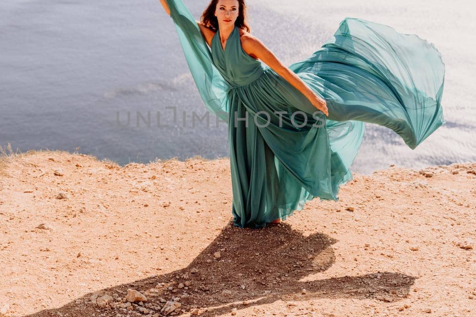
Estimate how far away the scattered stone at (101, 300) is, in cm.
535.9
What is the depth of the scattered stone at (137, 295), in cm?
543.8
